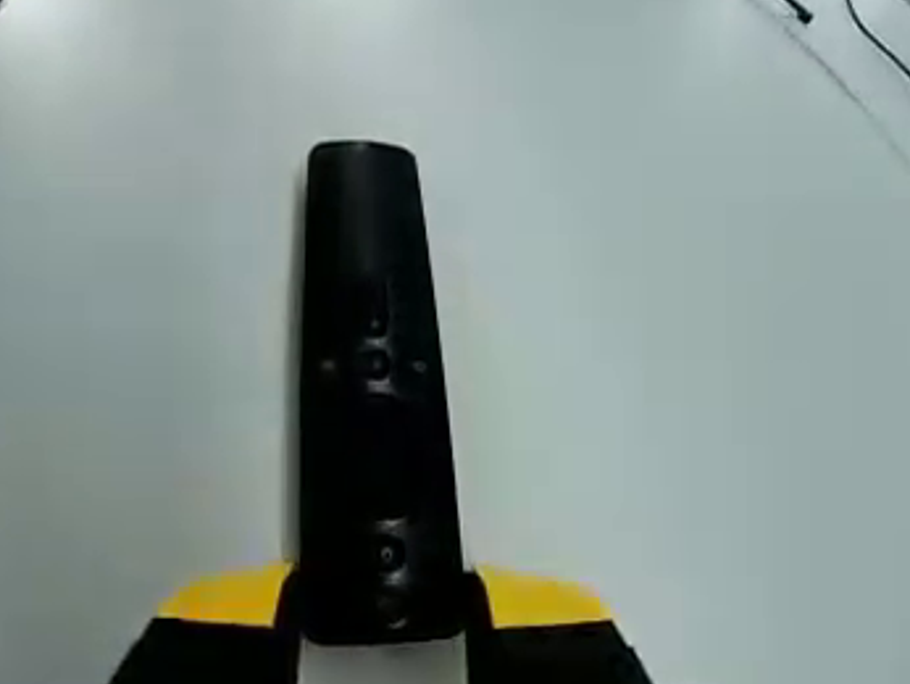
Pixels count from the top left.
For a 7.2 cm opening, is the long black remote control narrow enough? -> Yes
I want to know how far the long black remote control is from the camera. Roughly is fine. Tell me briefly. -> Its depth is about 11 cm.
